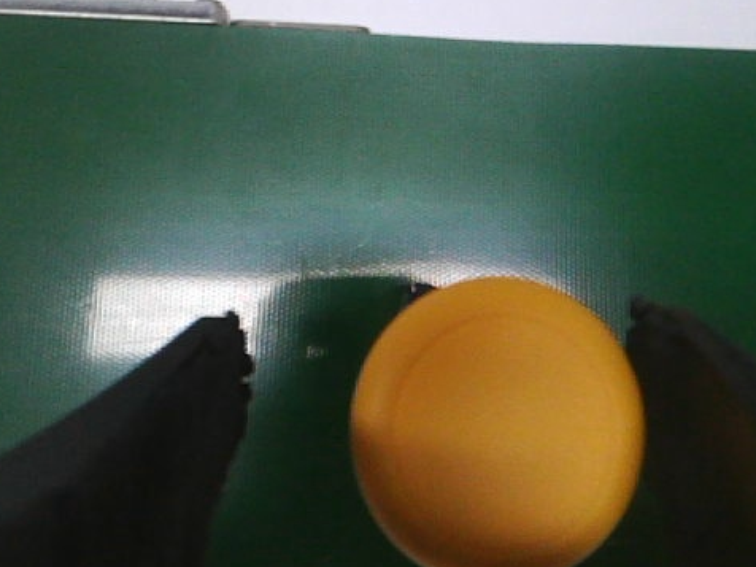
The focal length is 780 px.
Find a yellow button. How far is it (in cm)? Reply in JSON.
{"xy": [499, 424], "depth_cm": 9.9}
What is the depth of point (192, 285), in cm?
17.3
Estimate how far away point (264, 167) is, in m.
0.178
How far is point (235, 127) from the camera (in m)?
0.179
